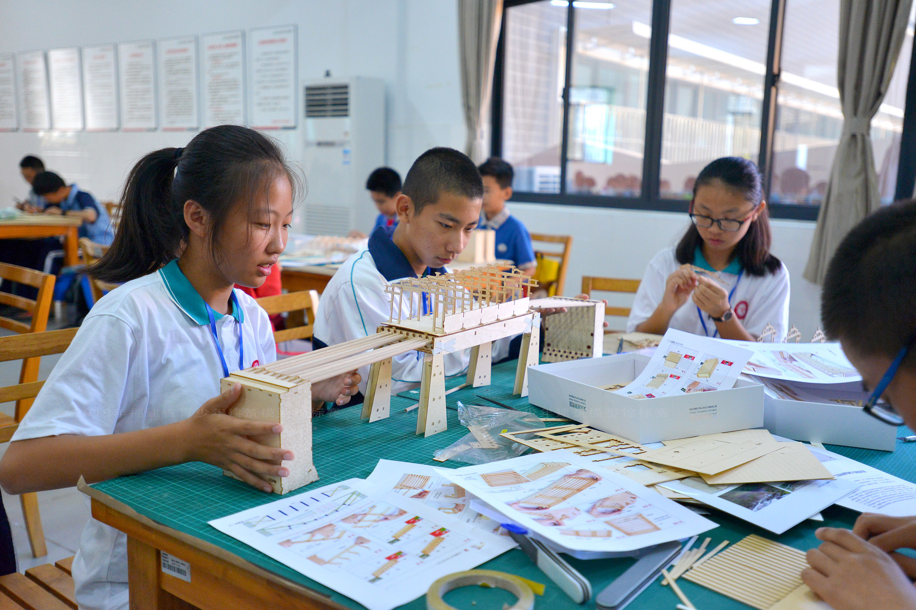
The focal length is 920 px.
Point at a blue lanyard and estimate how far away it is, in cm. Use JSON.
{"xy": [218, 341], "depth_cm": 132.0}
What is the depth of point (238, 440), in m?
1.096
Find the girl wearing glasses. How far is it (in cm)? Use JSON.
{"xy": [718, 264], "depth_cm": 211.6}
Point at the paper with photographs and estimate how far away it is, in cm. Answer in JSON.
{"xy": [578, 501], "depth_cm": 105.0}
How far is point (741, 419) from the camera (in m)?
1.291
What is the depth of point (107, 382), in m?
1.174
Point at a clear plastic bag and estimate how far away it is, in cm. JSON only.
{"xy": [488, 434], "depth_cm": 128.6}
